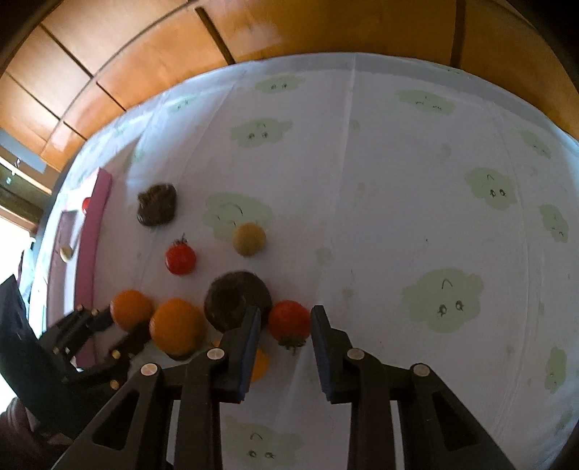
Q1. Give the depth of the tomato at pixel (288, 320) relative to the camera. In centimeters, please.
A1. 12.2 centimeters

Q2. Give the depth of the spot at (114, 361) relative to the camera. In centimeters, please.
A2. 11.4 centimeters

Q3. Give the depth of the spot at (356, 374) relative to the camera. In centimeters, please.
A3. 7.2 centimeters

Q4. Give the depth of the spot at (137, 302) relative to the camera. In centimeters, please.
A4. 15.6 centimeters

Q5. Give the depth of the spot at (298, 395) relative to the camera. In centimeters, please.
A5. 12.6 centimeters

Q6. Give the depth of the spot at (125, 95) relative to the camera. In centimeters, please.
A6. 35.0 centimeters

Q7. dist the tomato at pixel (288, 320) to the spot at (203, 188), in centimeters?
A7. 14.9 centimeters

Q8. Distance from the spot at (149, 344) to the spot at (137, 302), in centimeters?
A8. 4.3 centimeters

